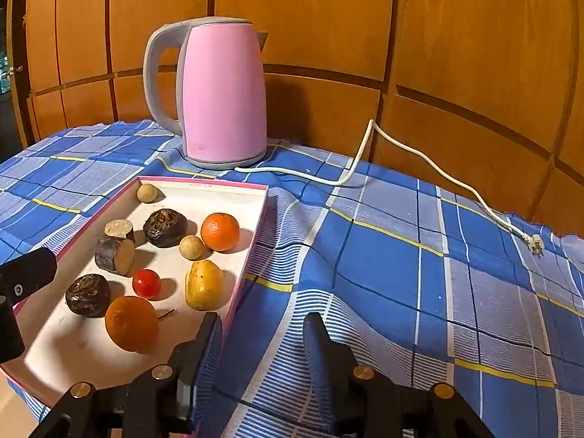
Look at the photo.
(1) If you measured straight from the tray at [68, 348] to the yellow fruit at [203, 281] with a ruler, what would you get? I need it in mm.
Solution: approximately 136 millimeters
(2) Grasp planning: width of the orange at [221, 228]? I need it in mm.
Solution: approximately 38 millimeters
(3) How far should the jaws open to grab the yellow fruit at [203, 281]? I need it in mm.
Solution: approximately 31 millimeters
